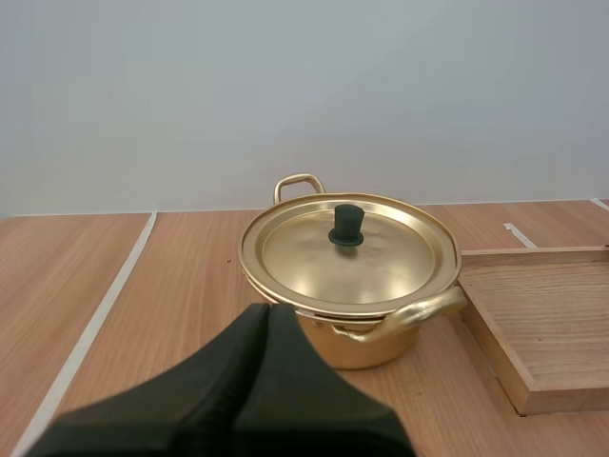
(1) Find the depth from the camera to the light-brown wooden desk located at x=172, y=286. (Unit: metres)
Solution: It's roughly 0.361 metres from the lens.
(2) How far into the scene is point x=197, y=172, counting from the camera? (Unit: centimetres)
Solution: That's 47.0 centimetres.
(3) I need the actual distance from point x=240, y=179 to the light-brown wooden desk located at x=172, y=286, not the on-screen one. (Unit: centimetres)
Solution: About 17.2 centimetres.
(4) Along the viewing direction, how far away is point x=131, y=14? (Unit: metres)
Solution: Somewhere near 0.376 metres.
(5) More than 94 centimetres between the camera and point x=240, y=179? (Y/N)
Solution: N
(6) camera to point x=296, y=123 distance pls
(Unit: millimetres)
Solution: Roughly 447 millimetres.
